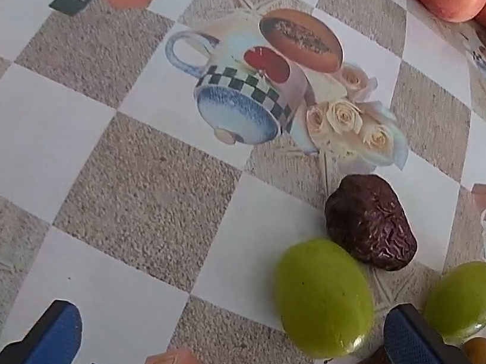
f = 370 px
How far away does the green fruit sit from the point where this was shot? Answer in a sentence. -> It's roughly 128 mm from the lens.
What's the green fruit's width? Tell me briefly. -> 39 mm
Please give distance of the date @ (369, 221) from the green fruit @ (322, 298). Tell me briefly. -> Roughly 40 mm.
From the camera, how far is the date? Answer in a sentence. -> The camera is 144 mm from the date.
